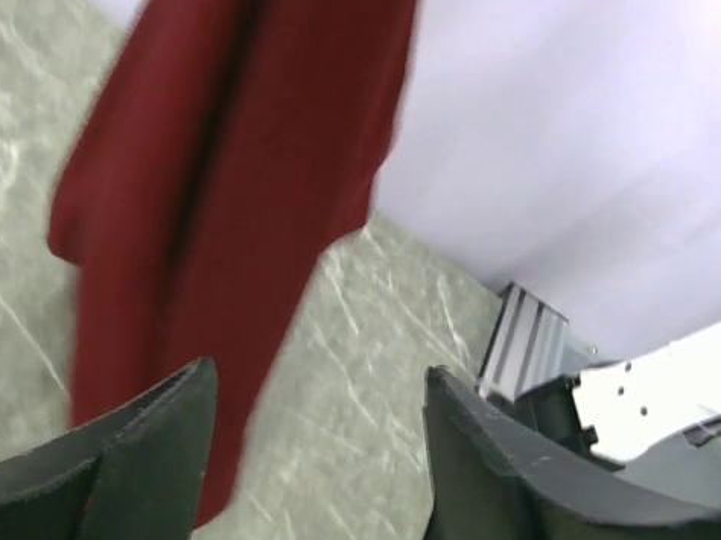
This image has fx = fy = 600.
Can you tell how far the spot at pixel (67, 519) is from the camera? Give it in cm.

6.8 cm

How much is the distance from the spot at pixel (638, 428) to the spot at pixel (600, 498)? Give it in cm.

40.1 cm

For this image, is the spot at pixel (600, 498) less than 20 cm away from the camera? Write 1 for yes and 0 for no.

1

